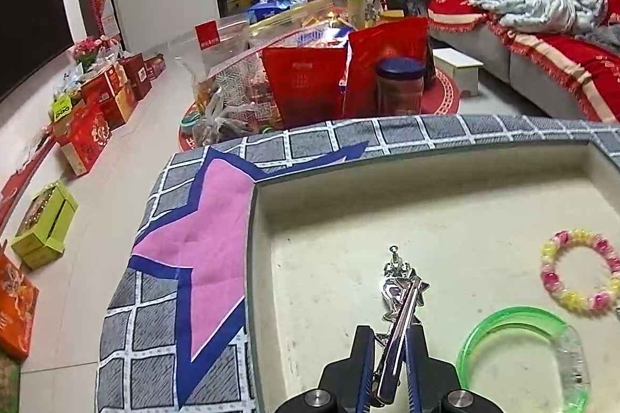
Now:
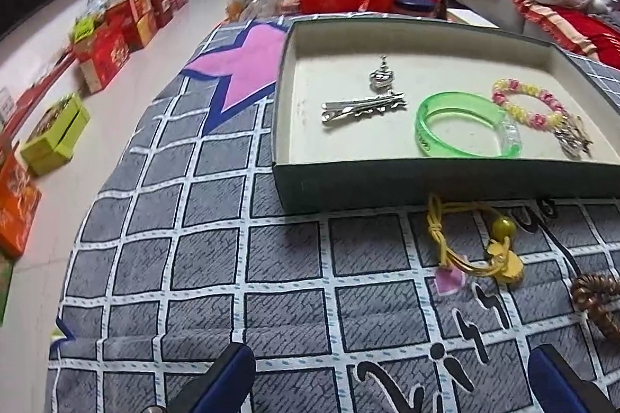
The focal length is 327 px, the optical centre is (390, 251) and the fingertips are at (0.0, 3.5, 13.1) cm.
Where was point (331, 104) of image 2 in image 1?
[340, 370]
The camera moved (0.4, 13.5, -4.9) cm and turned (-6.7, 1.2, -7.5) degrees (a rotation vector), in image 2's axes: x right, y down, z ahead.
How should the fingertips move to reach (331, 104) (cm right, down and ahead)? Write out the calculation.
Match in image 1: (340, 370)
Lens distortion: too large to triangulate
Depth by eye ≈ 21.0 cm
Right of the camera ≈ -4.1 cm
Down from the camera ≈ -10.3 cm
From the fingertips = (right, down, depth) − fingertips = (-4.1, -10.3, 21.0) − (0.0, 3.5, 13.1) = (-4.1, -13.8, 7.9) cm
Would the fingertips close on that exact spot? no
